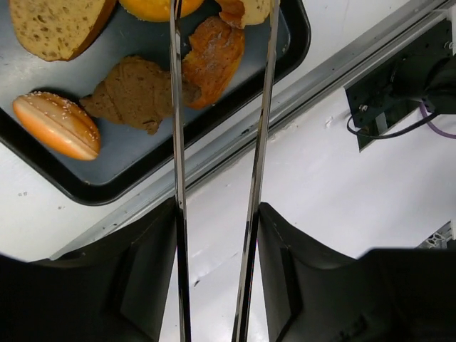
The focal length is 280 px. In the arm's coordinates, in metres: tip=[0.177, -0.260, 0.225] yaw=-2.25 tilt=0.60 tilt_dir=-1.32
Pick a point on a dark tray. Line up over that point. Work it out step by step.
Dark tray: pixel (132, 153)
Where the gripper would land: (156, 120)
Gap right in the picture ≈ -0.032 m
Gap up in the picture ≈ -0.036 m
Picture right, in the arm's axes = (cos(yaw), sin(yaw)) = (cos(-2.25), sin(-2.25)) = (-0.628, -0.778)
Picture up, in the arm's axes = (-sin(yaw), cos(yaw)) = (0.778, -0.628)
Move = gap right × picture right + gap up × picture up = -0.032 × (-0.628, -0.778) + (-0.036) × (0.778, -0.628) = (-0.008, 0.048) m
Target = tip + move = (0.177, -0.260) + (-0.008, 0.048) = (0.169, -0.212) m
Length of the move = √((-0.008)² + 0.048²) = 0.049 m
Already lined up (within 0.02 m)? 0.049 ≥ 0.02, so no
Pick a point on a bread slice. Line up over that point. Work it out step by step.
Bread slice: pixel (54, 30)
Where the gripper would land: (156, 120)
Gap right in the picture ≈ -0.082 m
Gap up in the picture ≈ 0.092 m
Picture right, in the arm's axes = (cos(yaw), sin(yaw)) = (cos(-2.25), sin(-2.25)) = (-0.628, -0.778)
Picture up, in the arm's axes = (-sin(yaw), cos(yaw)) = (0.778, -0.628)
Move = gap right × picture right + gap up × picture up = -0.082 × (-0.628, -0.778) + 0.092 × (0.778, -0.628) = (0.123, 0.006) m
Target = tip + move = (0.177, -0.260) + (0.123, 0.006) = (0.300, -0.254) m
Length of the move = √(0.123² + 0.006²) = 0.123 m
Already lined up (within 0.02 m)? 0.123 ≥ 0.02, so no
